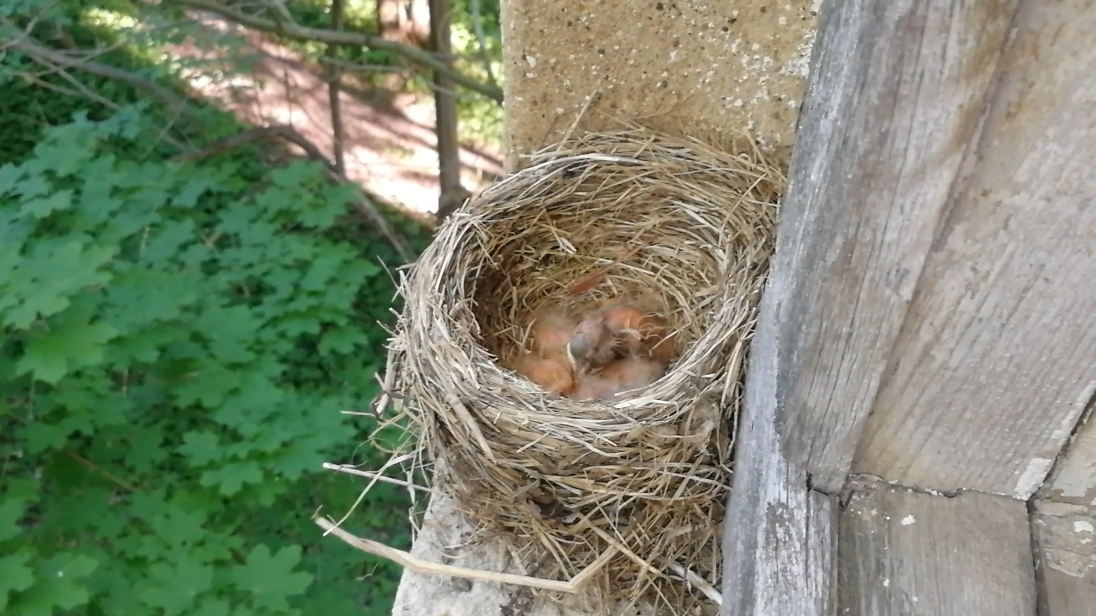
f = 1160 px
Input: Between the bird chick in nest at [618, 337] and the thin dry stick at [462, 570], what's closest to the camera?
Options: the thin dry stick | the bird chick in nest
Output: the thin dry stick
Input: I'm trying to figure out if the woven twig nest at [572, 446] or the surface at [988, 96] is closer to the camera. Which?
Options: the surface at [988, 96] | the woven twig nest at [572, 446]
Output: the surface at [988, 96]
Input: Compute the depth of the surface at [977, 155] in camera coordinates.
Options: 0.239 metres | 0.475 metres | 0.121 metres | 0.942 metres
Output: 0.239 metres
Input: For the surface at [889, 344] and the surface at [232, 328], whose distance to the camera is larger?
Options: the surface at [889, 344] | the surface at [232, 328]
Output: the surface at [232, 328]
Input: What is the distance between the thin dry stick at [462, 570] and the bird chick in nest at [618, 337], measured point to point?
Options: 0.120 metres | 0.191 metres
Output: 0.120 metres
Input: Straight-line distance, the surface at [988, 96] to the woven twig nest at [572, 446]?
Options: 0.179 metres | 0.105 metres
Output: 0.179 metres
